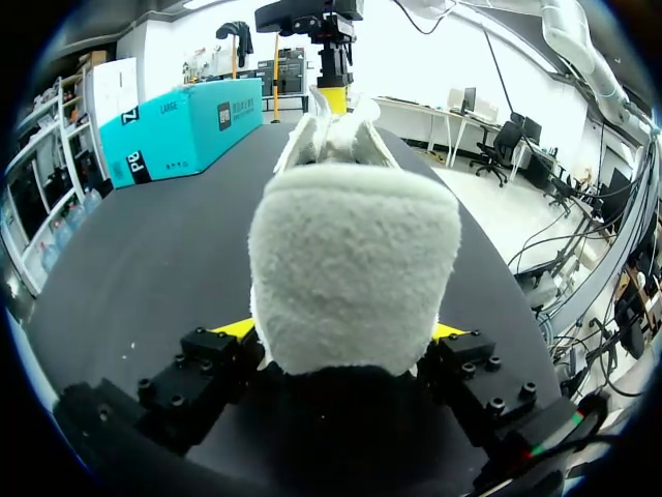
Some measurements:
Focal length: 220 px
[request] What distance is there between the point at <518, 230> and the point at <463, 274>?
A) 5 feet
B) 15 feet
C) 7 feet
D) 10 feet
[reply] C
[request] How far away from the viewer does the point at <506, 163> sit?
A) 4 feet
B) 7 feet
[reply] B
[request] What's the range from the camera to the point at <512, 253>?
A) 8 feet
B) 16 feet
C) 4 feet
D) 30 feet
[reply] C
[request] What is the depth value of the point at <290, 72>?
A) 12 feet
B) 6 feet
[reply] B
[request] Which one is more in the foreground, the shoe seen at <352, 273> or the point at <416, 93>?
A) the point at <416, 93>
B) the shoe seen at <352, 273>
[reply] B
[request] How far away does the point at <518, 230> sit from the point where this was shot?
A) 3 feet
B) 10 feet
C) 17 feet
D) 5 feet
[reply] D
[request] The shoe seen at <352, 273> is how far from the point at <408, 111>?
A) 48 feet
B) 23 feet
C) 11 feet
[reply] C
